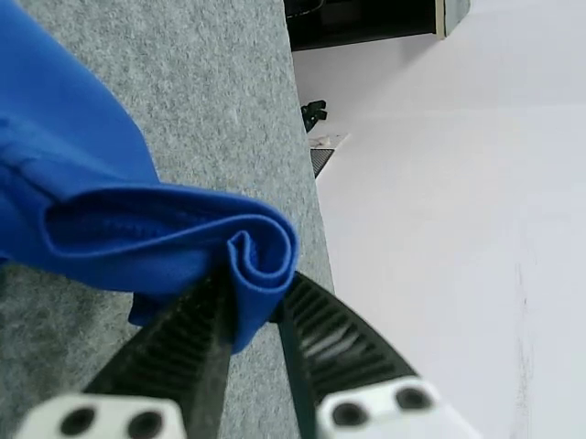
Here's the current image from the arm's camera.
Point (566, 311) or point (476, 217): which one is nearer the camera? -> Point (566, 311)
Point (246, 319) or point (205, 45): which one is nearer the camera? -> Point (246, 319)
Point (111, 254) or point (514, 76): which one is nearer the camera? -> Point (111, 254)
